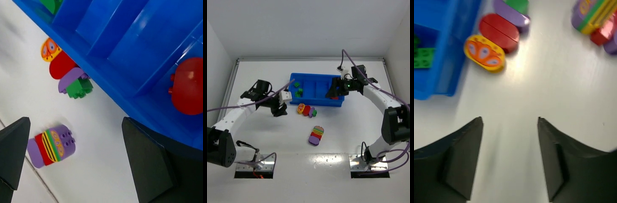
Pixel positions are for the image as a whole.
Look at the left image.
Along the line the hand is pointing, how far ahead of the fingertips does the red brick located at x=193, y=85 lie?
It's 4.8 centimetres.
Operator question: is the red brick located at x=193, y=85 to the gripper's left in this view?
nope
